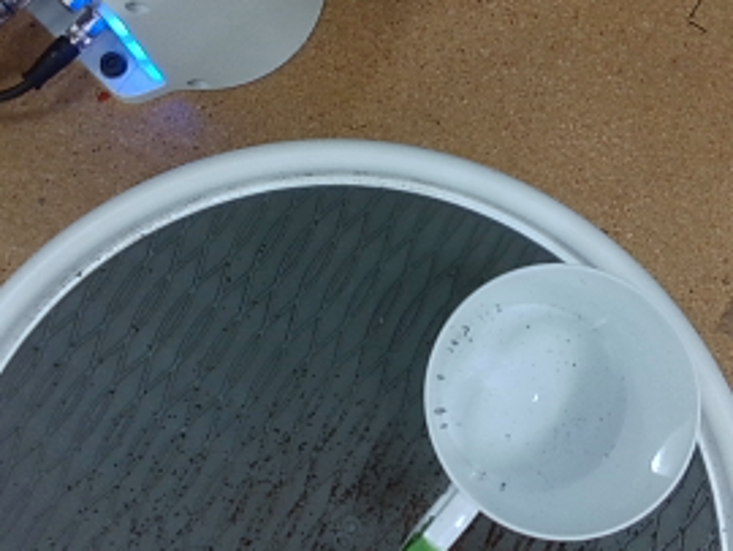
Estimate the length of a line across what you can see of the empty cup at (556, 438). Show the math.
Actual span ≈ 7.3 cm
Edge pixels: (541, 536), (584, 268)
Span in pixels = sqrt((584 - 541)^2 + (536 - 268)^2) = 271 px
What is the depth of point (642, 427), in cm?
25.5
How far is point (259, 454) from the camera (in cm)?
29.7
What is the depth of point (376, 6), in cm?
52.2
